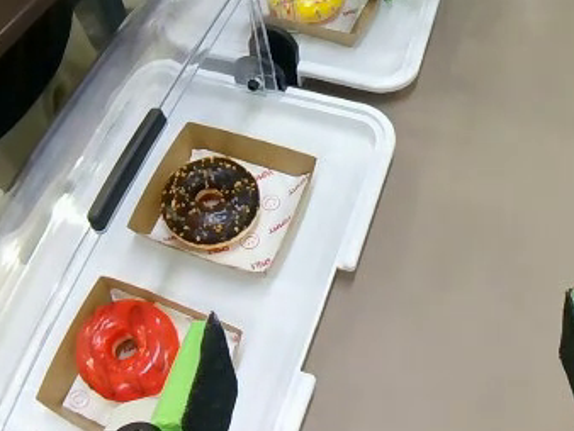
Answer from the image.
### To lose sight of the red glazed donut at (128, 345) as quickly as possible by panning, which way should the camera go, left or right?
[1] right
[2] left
1

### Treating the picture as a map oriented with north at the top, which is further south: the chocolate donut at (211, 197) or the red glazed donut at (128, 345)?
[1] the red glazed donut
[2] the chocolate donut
1

